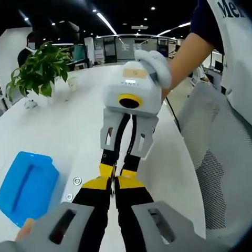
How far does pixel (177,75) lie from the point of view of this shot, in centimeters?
It's about 20.4cm away.
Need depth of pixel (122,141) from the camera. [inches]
Roughly 11.5in.
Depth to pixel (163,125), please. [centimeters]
Roughly 34.2cm.
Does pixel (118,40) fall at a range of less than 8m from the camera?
yes
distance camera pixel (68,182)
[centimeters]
Pixel (68,182) sits about 19.0cm away.
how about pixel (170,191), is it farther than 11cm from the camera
yes
